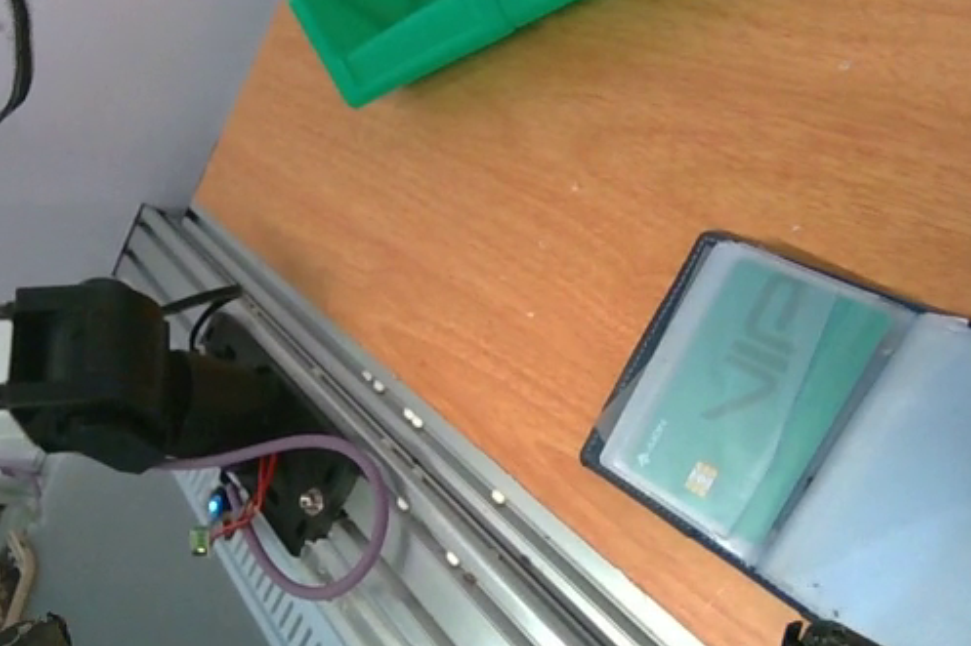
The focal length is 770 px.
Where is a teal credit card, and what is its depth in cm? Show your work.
Pixel: (770, 365)
Endpoints: (686, 514), (818, 284)
Span in the image = sqrt((818 - 686)**2 + (514 - 284)**2) = 265 px
Actual span ~ 8.9 cm
Distance from the camera = focal length * actual span / span in the image = 770 * 8.9 / 265 = 25.9 cm
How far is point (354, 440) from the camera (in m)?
0.420
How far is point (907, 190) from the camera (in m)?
0.250
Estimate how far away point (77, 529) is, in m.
0.655
